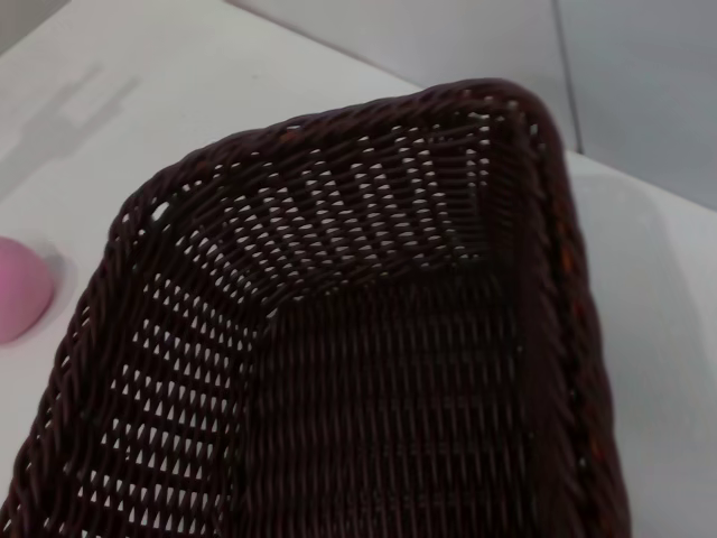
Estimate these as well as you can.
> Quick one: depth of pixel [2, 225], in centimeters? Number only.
53.0
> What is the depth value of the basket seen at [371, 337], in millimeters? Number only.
361
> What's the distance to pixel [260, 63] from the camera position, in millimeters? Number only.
538
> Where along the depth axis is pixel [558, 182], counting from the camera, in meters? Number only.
0.248
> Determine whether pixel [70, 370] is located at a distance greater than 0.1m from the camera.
Yes
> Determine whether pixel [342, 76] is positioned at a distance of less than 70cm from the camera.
Yes
